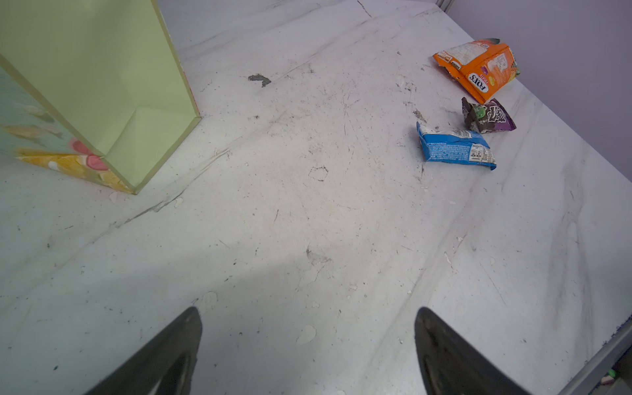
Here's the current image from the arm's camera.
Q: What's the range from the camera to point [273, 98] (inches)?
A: 12.2 in
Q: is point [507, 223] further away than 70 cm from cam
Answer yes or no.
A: No
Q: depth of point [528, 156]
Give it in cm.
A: 36.7 cm
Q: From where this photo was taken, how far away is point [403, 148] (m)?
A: 0.314 m
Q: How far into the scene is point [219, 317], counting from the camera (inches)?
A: 7.0 in
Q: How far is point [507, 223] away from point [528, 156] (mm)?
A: 165 mm
